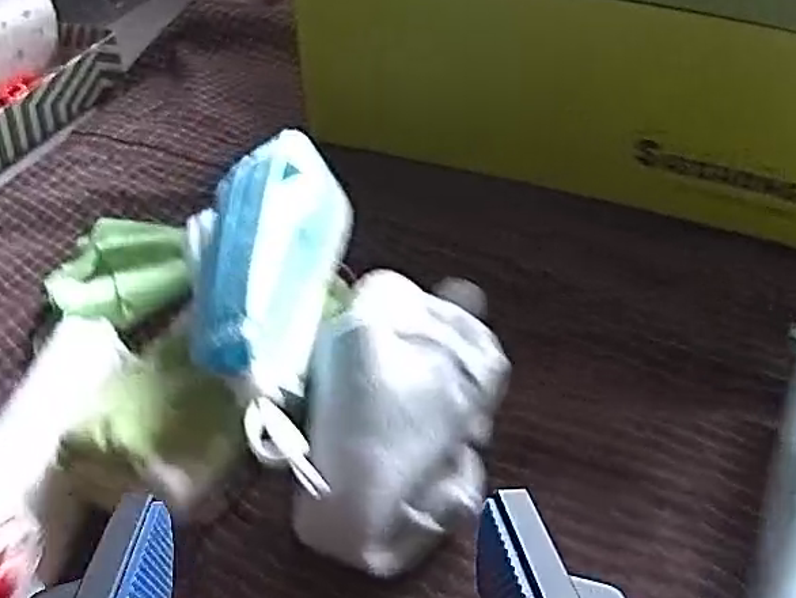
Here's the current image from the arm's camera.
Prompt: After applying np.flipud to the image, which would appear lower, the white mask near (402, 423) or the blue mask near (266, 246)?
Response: the blue mask

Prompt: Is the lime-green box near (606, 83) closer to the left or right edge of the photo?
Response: right

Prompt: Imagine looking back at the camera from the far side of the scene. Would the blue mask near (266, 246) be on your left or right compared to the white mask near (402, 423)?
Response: right

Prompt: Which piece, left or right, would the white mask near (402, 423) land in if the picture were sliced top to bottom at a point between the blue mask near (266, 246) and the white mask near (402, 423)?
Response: right

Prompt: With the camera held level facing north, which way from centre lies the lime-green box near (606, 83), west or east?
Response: east

